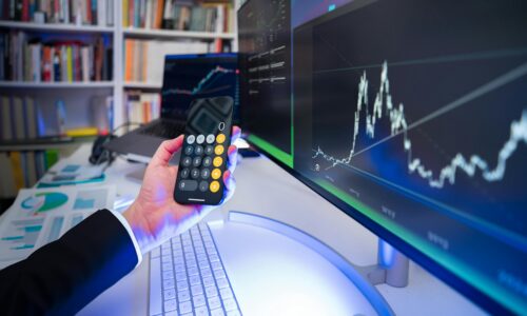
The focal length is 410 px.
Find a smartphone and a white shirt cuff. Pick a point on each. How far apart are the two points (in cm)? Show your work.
Smartphone: pixel (205, 152), depth ≈ 62.1 cm
White shirt cuff: pixel (131, 235), depth ≈ 51.0 cm
Difference across the image ≈ 13.1 cm
Depth difference = 62.1 − 51.0 = 11.1 cm
Distance = √(difference across the image² + depth difference²) = √(13.1² + 11.1²) = 17.2 cm
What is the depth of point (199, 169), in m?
0.607
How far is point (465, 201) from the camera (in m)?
0.349
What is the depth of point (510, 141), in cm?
31.4
